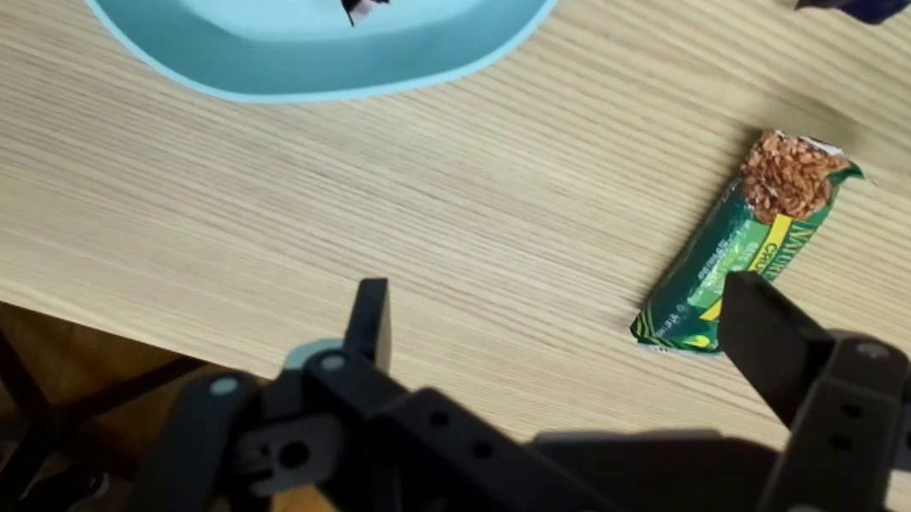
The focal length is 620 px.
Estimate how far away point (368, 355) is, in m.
0.125
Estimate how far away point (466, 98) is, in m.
0.273
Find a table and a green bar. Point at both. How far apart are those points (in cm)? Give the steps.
Table: at (316, 186), depth ≈ 30.0 cm
Green bar: at (737, 240), depth ≈ 28.4 cm
Gap across the image ≈ 19.9 cm
Depth gap = 30.0 - 28.4 = 1.6 cm
Straight-line distance = √(gap across the image² + depth gap²) = √(19.9² + 1.6²) = 20.0 cm
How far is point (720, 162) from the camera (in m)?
0.285
